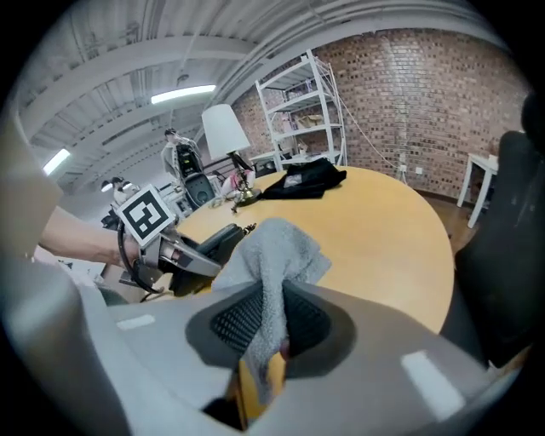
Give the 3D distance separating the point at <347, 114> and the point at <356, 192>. roughly 2.044 m
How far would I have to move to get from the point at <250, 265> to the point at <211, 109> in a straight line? It comes to 0.502 m.
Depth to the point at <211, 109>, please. Estimated at 0.332 m.
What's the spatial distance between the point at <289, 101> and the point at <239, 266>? About 2.105 m.
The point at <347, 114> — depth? Around 1.482 m.
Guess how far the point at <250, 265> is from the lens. 0.118 m from the camera.
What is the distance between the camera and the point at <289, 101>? 1.404 m.
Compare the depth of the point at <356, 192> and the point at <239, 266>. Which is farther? The point at <356, 192>, it's more distant.
